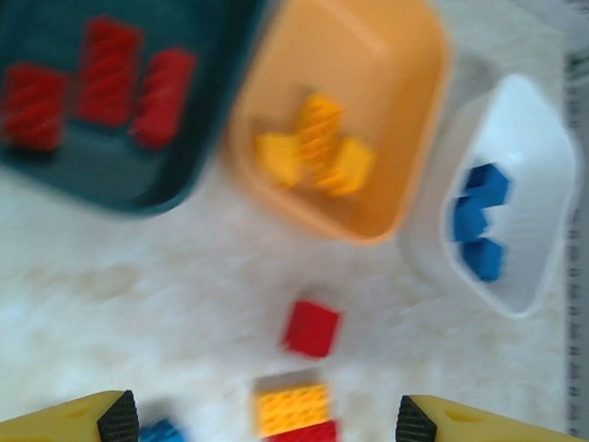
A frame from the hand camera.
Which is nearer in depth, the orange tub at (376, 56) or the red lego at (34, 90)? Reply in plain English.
Of the two, the orange tub at (376, 56) and the red lego at (34, 90), the one nearest the camera is the red lego.
